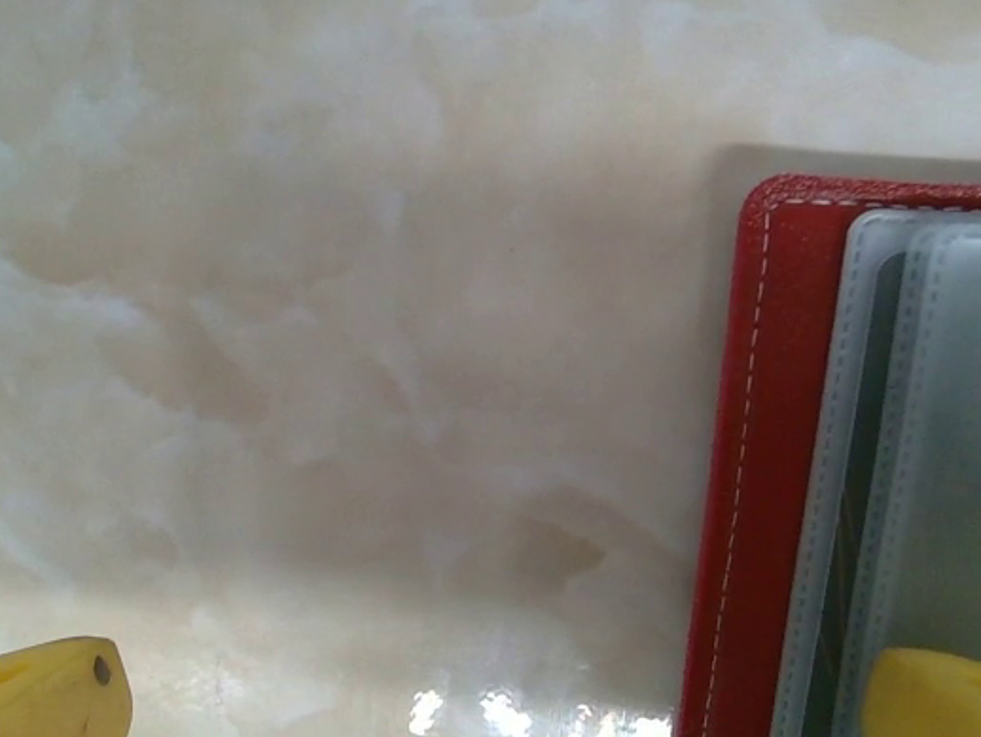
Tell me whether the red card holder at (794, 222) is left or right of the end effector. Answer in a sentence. To reach the red card holder, the hand has to go right.
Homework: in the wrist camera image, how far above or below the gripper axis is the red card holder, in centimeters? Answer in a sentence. Aligning the fingers with the red card holder, as seen in the wrist camera, takes a vertical move of 5.2 centimeters up.
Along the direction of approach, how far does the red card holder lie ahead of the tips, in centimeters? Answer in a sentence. Projected onto the approach axis, the distance from the fingertips to the red card holder comes to 2.4 centimeters.
